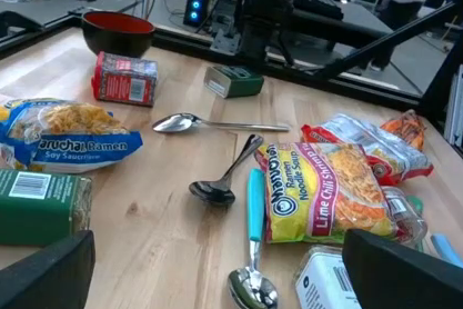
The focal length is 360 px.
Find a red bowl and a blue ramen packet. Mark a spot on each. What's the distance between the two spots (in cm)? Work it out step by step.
Red bowl: pixel (119, 33), depth ≈ 52.3 cm
Blue ramen packet: pixel (57, 135), depth ≈ 32.2 cm
Difference across the image ≈ 17.4 cm
Depth difference = 52.3 − 32.2 = 20.1 cm
Straight-line distance = √(difference across the image² + depth difference²) = √(17.4² + 20.1²) = 26.6 cm
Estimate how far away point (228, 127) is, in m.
0.487
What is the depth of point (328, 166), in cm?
35.1
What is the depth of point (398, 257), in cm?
8.3
